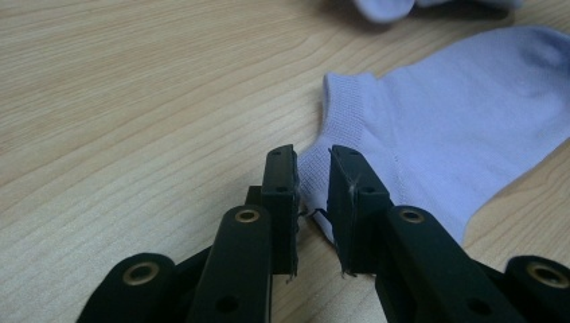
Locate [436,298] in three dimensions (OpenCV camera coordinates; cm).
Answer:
(2.5, 2.2, 4.8)

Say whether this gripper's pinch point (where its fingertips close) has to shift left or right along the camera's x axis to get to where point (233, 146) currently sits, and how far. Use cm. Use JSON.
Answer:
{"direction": "left", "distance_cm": 3.3}

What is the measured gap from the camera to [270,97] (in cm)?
15.0

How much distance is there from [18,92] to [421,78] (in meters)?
0.202

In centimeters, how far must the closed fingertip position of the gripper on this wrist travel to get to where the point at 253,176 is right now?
2.6

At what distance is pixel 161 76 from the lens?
148mm

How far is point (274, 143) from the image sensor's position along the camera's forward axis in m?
0.136

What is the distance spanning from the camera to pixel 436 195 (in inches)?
5.02

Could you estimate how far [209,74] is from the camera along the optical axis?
6.00 inches

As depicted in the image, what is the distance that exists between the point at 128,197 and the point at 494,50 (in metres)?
0.220

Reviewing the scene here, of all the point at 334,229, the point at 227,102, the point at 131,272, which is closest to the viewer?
the point at 131,272

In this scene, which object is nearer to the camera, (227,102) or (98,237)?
(98,237)

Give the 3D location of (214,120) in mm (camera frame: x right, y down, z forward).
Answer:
(-34, -20, 138)

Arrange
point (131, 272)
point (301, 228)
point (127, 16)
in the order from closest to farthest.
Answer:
point (131, 272)
point (301, 228)
point (127, 16)

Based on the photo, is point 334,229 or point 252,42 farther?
point 252,42

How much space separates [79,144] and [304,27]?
0.138 metres

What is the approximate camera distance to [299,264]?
0.110 metres

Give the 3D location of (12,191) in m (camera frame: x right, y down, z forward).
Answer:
(-0.104, 0.011, 0.111)

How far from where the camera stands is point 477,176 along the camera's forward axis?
0.444 feet

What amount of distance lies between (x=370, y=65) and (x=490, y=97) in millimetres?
69

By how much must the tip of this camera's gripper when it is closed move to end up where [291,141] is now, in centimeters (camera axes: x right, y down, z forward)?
(-0.7, -1.7, 2.4)

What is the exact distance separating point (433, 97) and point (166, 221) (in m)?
0.146

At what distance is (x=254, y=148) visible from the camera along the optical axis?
0.133 metres

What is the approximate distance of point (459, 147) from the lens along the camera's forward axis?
0.142 m

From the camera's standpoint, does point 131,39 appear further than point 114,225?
Yes

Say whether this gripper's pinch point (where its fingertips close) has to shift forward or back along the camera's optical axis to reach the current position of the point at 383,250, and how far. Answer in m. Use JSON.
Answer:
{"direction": "back", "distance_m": 0.044}

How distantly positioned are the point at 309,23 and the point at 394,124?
3.49 inches
